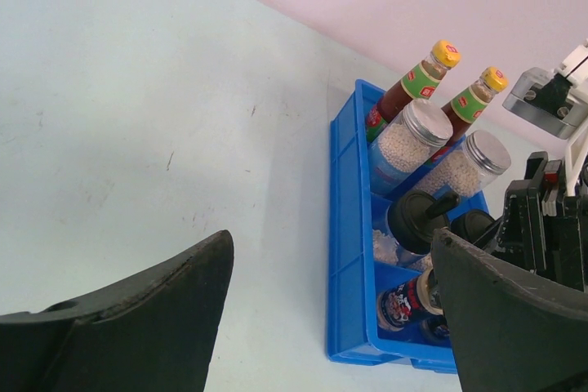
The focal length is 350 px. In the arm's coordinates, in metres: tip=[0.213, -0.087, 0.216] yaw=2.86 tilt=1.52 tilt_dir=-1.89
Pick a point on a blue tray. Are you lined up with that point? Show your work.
Blue tray: at (361, 345)
Going straight down, the gripper lands at: (214, 345)
Gap right in the picture ≈ 0.108 m
Gap up in the picture ≈ -0.001 m
Picture right, in the arm's axes = (cos(yaw), sin(yaw)) = (cos(2.86), sin(2.86)) = (-0.961, 0.278)
Picture up, in the arm's axes = (-sin(yaw), cos(yaw)) = (-0.278, -0.961)
Move = gap right * picture right + gap up * picture up = 0.108 * (-0.961, 0.278) + (-0.001) * (-0.278, -0.961) = (-0.104, 0.031) m
Goal = tip + move = (0.213, -0.087) + (-0.104, 0.031) = (0.109, -0.056) m
Distance to move = sqrt((-0.104)^2 + 0.031^2) = 0.109 m
Lined up (within 0.02 m)? 0.109 >= 0.02, so no
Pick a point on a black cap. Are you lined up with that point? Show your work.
Black cap: at (416, 216)
Going straight down, the gripper lands at: (214, 345)
Gap right in the picture ≈ 0.144 m
Gap up in the picture ≈ 0.109 m
Picture right, in the arm's axes = (cos(yaw), sin(yaw)) = (cos(2.86), sin(2.86)) = (-0.961, 0.278)
Picture up, in the arm's axes = (-sin(yaw), cos(yaw)) = (-0.278, -0.961)
Move = gap right * picture right + gap up * picture up = 0.144 * (-0.961, 0.278) + 0.109 * (-0.278, -0.961) = (-0.169, -0.065) m
Goal = tip + move = (0.213, -0.087) + (-0.169, -0.065) = (0.044, -0.152) m
Distance to move = sqrt((-0.169)^2 + (-0.065)^2) = 0.181 m
Lined up (within 0.02 m)? 0.181 >= 0.02, so no
